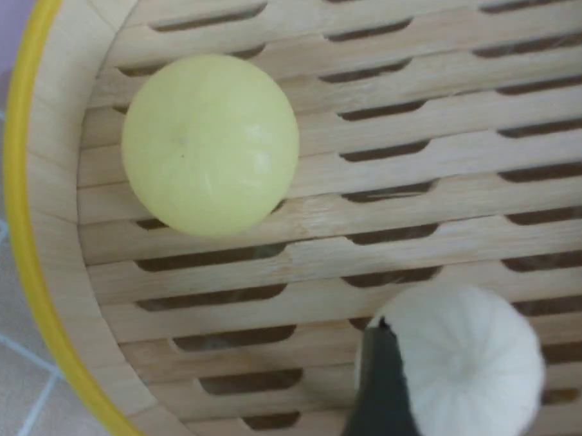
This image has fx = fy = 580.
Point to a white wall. No white wall in view.
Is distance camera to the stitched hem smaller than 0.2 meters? No stitched hem in this image.
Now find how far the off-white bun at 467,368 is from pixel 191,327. 0.088 meters.
